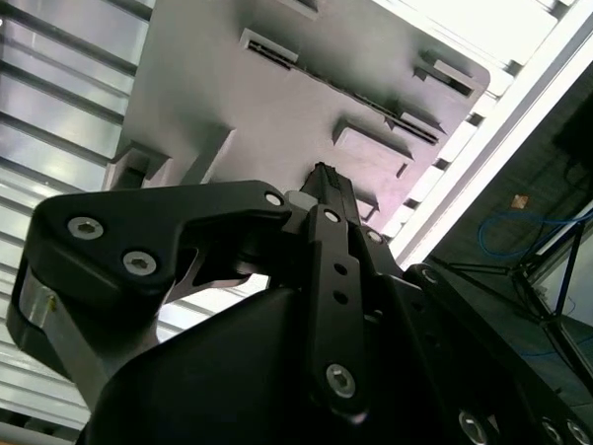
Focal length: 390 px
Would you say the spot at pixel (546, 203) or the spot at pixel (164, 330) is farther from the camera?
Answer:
The spot at pixel (546, 203)
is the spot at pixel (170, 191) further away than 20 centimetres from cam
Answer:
Nope
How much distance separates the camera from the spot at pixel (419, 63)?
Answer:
About 25.4 centimetres
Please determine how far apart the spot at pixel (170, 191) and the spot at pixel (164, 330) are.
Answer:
About 35.3 centimetres
